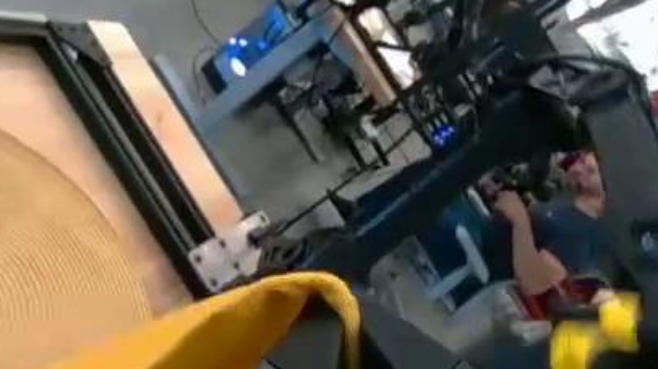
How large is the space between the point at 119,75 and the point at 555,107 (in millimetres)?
483

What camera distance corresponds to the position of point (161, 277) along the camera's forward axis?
52.8 cm

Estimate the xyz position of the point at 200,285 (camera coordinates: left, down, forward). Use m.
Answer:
(0.139, 0.109, 0.551)

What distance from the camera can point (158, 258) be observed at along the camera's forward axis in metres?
0.540

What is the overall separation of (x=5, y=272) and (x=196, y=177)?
0.304 metres

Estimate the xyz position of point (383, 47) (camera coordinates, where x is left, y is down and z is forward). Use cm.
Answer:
(-21.3, -54.7, 218.9)

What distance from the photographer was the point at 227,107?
245.6cm

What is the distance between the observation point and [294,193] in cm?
286.8

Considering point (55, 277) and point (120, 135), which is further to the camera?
point (120, 135)

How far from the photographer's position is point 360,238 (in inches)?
19.98

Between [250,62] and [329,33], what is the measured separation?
2.181ft

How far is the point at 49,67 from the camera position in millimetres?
555

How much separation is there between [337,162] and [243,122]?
91.2cm

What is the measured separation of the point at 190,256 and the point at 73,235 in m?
0.128

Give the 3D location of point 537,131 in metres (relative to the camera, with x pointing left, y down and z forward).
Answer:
(-0.188, -0.047, 0.496)

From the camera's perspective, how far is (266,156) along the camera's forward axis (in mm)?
2850

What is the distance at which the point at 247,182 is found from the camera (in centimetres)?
252.7

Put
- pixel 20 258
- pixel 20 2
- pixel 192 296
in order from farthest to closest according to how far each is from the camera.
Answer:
pixel 20 2 > pixel 192 296 > pixel 20 258

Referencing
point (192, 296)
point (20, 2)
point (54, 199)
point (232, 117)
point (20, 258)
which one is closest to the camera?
point (20, 258)

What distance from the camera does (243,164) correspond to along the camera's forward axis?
8.488ft

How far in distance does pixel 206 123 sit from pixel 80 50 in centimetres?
190.6

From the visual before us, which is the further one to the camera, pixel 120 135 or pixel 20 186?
pixel 120 135

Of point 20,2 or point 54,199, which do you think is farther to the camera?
point 20,2
